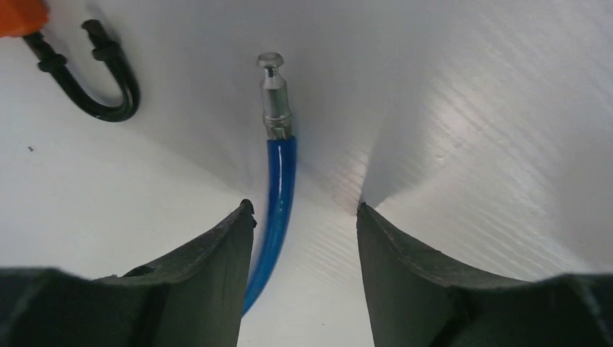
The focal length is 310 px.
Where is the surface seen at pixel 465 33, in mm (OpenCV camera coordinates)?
(49, -44, 97)

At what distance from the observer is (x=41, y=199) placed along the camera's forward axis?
20.0 cm

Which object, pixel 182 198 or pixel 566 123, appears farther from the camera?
pixel 182 198

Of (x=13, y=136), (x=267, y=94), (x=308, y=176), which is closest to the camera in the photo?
(x=267, y=94)

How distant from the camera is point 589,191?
0.121m

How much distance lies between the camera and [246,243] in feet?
0.421

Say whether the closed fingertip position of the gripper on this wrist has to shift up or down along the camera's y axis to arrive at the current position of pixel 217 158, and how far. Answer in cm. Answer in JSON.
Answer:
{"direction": "up", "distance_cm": 2.4}

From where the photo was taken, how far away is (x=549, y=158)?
0.382 feet

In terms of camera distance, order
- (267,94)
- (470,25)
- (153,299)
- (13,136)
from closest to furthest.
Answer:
(153,299)
(470,25)
(267,94)
(13,136)

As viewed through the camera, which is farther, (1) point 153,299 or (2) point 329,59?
(2) point 329,59

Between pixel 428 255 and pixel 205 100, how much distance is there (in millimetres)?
103

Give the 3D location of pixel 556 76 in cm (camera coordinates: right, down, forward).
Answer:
(8.0, -3.1, 10.0)

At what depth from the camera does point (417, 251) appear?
9.0 centimetres

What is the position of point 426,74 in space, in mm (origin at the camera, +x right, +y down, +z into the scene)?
(41, -34, 107)

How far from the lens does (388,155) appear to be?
0.129 meters

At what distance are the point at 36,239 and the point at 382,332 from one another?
0.265 meters

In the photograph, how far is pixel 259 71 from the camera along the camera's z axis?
0.388 ft

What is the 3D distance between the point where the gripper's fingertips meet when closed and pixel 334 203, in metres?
0.014

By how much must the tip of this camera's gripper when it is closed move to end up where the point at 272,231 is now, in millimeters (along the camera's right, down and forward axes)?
(-18, 13, 13)

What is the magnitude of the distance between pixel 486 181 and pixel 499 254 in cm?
4.6

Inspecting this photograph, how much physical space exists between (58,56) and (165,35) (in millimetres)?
49

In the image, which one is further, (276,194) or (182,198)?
(182,198)

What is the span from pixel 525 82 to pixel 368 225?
2.86 inches

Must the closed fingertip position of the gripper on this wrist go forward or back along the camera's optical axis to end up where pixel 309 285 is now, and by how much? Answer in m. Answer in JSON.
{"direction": "forward", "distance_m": 0.047}

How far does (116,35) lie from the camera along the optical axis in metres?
0.121

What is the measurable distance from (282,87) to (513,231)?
121 millimetres

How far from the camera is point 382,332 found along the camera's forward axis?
101 millimetres
